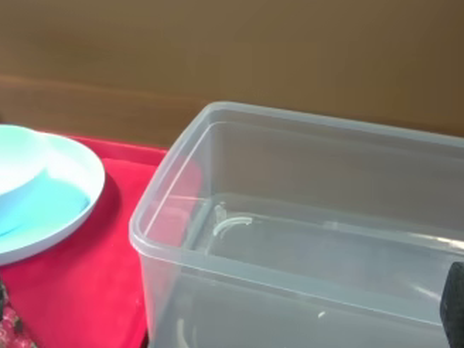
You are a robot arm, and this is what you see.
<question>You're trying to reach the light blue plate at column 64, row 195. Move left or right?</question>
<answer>Left</answer>
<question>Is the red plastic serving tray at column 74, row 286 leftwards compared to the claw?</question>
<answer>Yep</answer>
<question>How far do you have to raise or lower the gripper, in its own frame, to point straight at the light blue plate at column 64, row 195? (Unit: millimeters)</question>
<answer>158 millimeters down</answer>
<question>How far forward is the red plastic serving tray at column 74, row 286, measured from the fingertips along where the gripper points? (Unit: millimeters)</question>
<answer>Approximately 169 millimeters</answer>
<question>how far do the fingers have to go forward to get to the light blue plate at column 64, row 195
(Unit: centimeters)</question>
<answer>Approximately 26.0 centimeters</answer>
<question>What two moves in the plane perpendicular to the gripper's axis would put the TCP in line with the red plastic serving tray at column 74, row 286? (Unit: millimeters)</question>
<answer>105 millimeters left and 172 millimeters down</answer>
